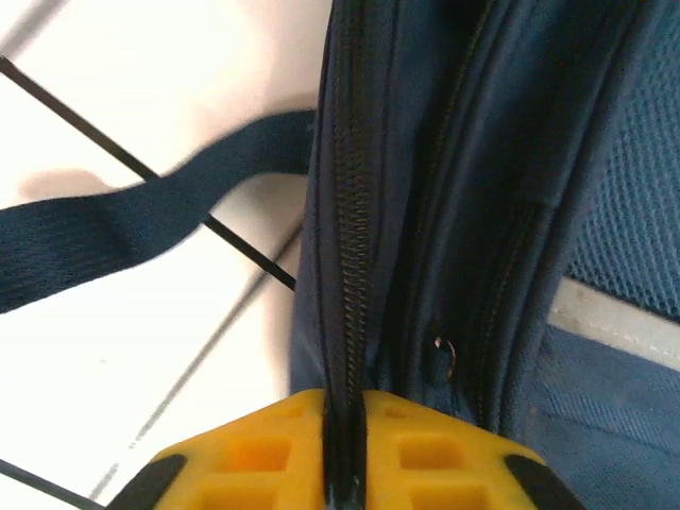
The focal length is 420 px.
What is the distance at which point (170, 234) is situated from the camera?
0.134 meters

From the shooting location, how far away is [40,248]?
0.386ft

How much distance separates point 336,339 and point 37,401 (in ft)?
0.372

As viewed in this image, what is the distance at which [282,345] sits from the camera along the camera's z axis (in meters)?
0.153

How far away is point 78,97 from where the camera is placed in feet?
0.415

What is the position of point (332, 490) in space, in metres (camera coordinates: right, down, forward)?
(-0.001, 0.043, 0.076)

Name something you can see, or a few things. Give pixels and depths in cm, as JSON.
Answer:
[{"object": "zipper teeth", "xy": [345, 213], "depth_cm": 7.5}, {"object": "loose strap", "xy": [107, 227], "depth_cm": 12.5}]

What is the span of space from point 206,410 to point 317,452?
9.6 cm

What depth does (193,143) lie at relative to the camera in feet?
0.451

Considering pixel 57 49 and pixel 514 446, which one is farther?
pixel 57 49

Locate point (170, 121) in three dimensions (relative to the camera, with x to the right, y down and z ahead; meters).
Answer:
(-0.054, -0.044, 0.135)

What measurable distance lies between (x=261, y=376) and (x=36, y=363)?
0.071 metres

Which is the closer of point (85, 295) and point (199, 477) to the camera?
point (199, 477)

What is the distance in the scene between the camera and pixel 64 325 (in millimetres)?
132

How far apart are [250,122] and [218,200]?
27 mm

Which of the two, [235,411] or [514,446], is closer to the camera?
[514,446]

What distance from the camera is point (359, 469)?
0.075 m

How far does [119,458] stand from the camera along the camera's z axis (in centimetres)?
14.1
